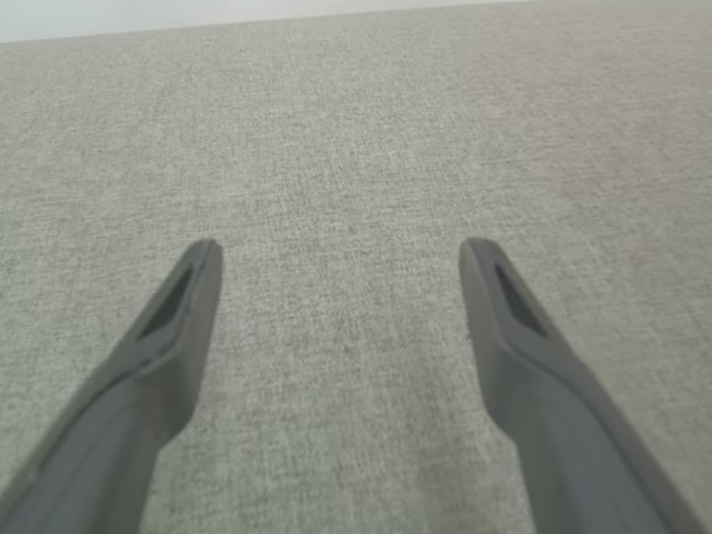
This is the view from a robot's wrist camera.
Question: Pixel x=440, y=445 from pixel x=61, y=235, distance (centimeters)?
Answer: 12.2 centimeters

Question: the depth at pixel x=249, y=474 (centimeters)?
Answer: 12.3 centimeters

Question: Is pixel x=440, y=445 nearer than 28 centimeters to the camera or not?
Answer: yes

